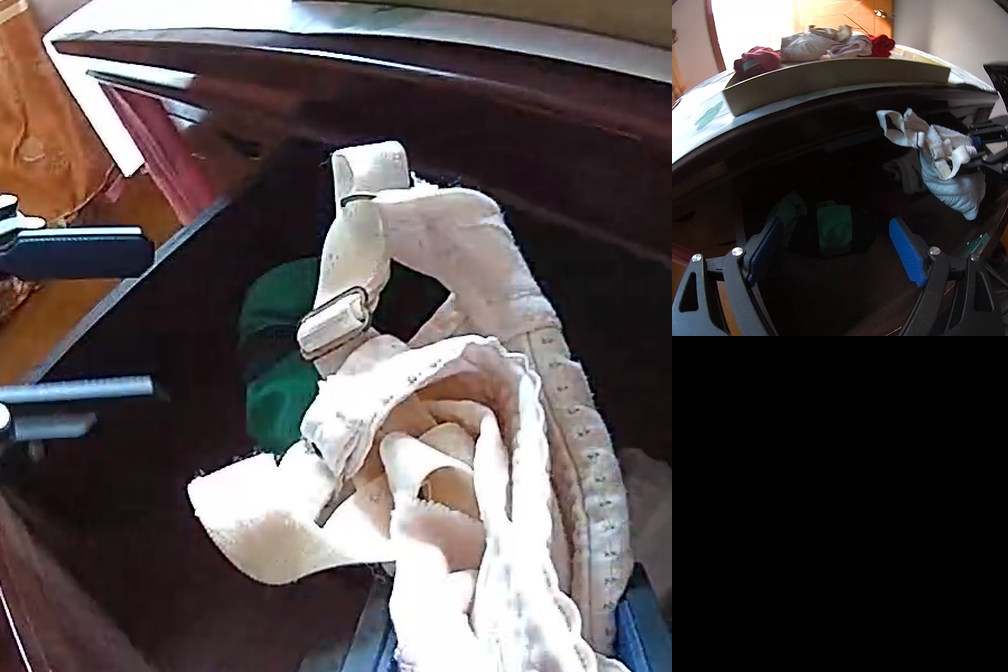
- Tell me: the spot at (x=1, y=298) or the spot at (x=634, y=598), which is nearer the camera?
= spot at (x=634, y=598)
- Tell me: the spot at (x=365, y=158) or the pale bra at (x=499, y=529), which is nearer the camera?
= pale bra at (x=499, y=529)
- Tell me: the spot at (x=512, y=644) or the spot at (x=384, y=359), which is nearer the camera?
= spot at (x=512, y=644)
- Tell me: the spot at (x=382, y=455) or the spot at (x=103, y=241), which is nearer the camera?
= spot at (x=382, y=455)
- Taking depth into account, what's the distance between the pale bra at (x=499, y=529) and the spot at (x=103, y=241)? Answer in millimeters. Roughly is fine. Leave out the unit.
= 136
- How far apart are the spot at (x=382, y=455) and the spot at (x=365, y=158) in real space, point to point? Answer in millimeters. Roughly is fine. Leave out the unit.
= 56
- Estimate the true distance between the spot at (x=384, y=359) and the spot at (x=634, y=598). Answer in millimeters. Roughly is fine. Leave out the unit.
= 55
